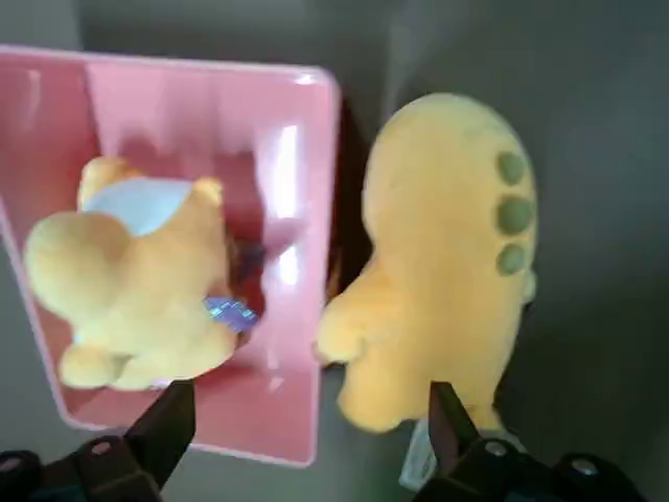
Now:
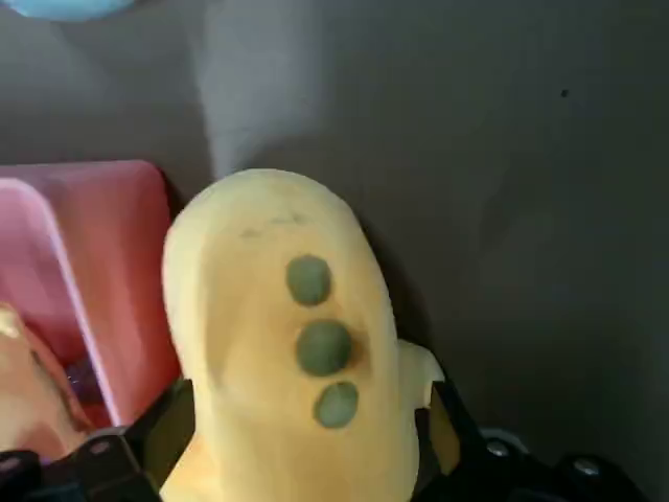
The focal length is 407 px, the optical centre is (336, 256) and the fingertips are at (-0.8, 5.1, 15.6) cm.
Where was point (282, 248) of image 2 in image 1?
[493, 144]
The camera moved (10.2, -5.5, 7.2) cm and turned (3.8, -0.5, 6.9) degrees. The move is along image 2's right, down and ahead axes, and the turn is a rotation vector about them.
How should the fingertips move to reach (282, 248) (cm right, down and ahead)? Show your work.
Same point in image 1: (493, 144)
Lens distortion: small
With the camera's turn undone = (493, 144) rotated by (-3.8, 0.5, -6.9) degrees = (482, 154)
Disparity in x = 482 - 282 = 200 px
Pixels from centre = 482 - 336 = 146 px
Depth = (focal length * move right - pixels from centre * move ahead) / disparity = (407 * 10.2 - 146 * 7.2) / 200 = (4151.4 - 1051.2) / 200 = 3100.2 / 200 = 15.5 cm
Right of the camera = (x - centre x) * depth / focal length = (282 - 336) * 15.5 / 407 = -2.1 cm
Down from the camera = (y - centre y) * depth / focal length = (248 - 256) * 15.5 / 407 = -0.3 cm
Offset = (right, down, depth) - fingertips = (-2.1, -0.3, 15.5) - (-0.8, 5.1, 15.6) = (-1.3, -5.4, -0.1) cm
Between the fingers? no
